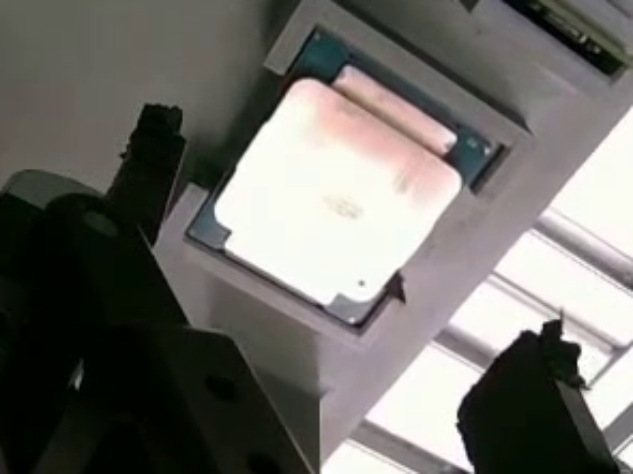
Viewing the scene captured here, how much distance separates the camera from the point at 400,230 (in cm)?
18.8

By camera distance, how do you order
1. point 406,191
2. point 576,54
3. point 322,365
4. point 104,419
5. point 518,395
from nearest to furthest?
point 104,419 < point 518,395 < point 576,54 < point 406,191 < point 322,365

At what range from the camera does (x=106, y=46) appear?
0.185m

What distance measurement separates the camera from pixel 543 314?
0.225m

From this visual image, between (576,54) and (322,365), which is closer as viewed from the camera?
(576,54)

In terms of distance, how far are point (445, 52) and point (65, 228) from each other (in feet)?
0.349

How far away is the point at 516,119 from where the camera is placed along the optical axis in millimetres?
192

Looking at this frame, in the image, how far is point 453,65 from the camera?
0.187 meters

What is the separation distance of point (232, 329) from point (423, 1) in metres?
0.091

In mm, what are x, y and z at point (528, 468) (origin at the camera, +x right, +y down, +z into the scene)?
(33, 36, 130)

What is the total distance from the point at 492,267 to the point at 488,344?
0.029m

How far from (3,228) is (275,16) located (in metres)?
0.094

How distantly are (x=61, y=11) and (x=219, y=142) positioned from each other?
0.141ft

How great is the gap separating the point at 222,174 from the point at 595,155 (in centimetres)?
8.7

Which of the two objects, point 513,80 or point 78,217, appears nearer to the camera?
point 78,217

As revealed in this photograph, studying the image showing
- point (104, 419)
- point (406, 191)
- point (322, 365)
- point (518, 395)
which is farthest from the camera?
point (322, 365)

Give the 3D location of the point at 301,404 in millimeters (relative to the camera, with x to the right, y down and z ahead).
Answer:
(-4, 44, 220)

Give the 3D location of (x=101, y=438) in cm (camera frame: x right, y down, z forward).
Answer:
(-2.3, 2.2, 9.1)

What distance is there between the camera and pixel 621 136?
0.203 meters

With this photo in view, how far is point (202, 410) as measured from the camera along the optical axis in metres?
0.081

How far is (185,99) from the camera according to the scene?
0.624ft

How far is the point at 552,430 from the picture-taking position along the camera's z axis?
13.0 centimetres

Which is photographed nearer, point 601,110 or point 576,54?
point 576,54
